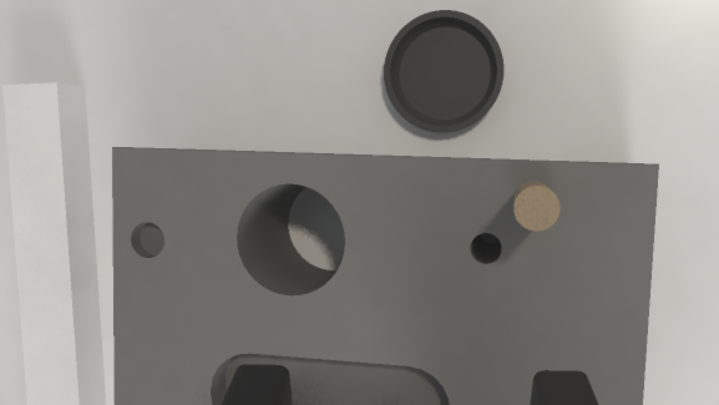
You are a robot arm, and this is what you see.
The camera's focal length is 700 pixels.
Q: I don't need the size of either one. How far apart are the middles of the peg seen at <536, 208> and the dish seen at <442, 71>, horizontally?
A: 0.07 m
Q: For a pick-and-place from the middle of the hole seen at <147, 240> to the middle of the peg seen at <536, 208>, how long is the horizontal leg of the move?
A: 0.15 m
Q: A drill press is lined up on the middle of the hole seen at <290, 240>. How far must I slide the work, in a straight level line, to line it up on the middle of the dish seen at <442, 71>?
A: 0.09 m
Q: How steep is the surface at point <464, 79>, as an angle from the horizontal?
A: 0 degrees
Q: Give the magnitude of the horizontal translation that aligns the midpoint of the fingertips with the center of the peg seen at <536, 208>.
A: 0.03 m
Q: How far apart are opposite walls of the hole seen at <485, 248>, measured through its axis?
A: 0.01 m
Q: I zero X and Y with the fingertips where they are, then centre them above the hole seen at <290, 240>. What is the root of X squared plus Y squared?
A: 0.07 m
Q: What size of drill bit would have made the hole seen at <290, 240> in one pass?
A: 0.04 m
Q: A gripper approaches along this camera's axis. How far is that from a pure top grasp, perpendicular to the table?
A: 13 degrees
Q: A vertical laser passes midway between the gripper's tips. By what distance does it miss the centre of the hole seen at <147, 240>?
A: 0.13 m
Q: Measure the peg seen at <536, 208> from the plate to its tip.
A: 0.04 m
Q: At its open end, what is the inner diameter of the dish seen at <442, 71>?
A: 0.05 m
